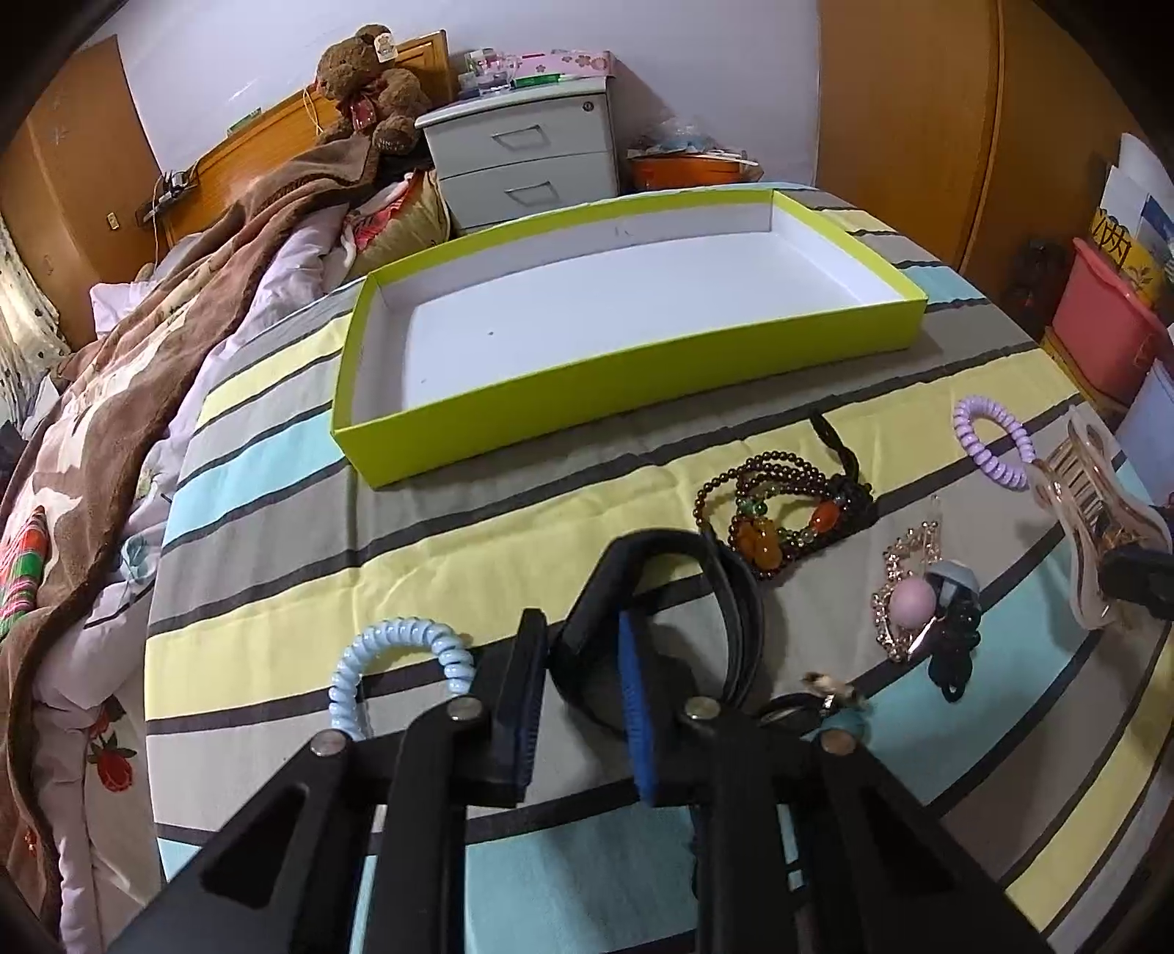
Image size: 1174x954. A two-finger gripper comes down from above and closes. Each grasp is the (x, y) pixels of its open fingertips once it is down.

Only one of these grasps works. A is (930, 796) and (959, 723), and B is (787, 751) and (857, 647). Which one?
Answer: B

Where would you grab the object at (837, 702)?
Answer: [[810, 739], [853, 668]]

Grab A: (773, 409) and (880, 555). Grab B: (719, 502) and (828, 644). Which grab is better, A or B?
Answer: A

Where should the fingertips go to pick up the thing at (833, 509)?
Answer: [[732, 442], [836, 572]]

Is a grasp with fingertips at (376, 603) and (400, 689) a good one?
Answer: Yes

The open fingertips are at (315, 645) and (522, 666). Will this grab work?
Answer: Yes

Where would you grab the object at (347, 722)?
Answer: [[374, 604], [401, 693]]

